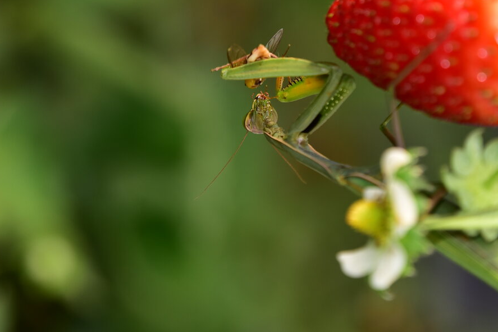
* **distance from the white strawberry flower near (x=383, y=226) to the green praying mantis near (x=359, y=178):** 1.8 cm.
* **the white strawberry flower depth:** 11.4 cm.
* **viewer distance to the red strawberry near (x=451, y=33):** 11.9 cm.
